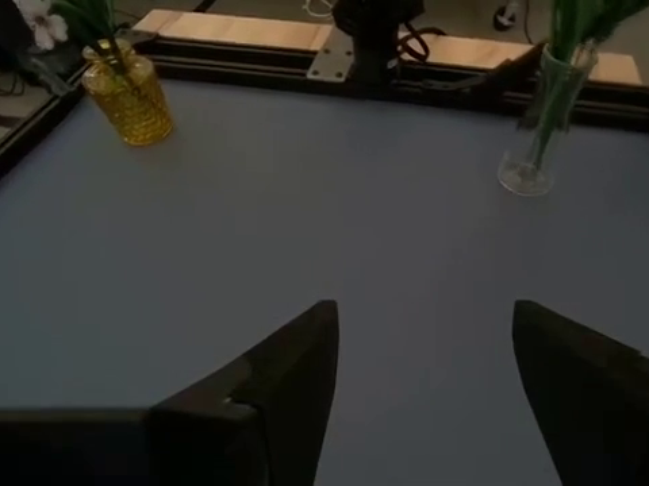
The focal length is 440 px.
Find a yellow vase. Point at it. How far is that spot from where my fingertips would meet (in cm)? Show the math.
Where the fingertips would meet: at (430, 323), depth ≈ 11.0 cm
Yellow vase: at (121, 80), depth ≈ 45.4 cm
Ahead = object depth - fingertip depth = 45.4 - 11.0 = 34.4 cm
Right of the fingertips ≈ -29.1 cm
Down from the fingertips ≈ -19.4 cm
Distance = √(ahead² + right² + down²) = √(34.4² + (-29.1)² + (-19.4)²) = 49.1 cm
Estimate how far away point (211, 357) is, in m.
0.35
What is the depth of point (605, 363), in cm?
7.2
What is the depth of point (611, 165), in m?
0.49
